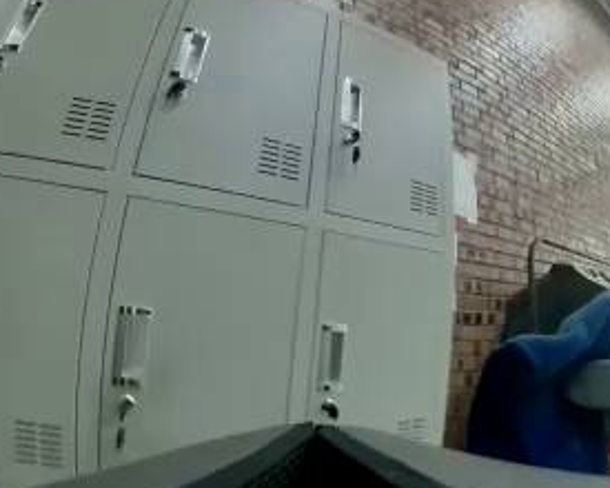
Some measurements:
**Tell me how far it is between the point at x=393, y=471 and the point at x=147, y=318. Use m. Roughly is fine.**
About 0.41 m apart.

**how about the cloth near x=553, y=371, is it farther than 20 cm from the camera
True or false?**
false

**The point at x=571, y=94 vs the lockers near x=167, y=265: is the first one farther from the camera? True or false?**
true

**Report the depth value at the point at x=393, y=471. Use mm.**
Looks like 71 mm.

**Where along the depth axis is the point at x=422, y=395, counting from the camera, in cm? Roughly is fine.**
Roughly 54 cm from the viewpoint.

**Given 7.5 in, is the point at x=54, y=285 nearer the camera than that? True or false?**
false

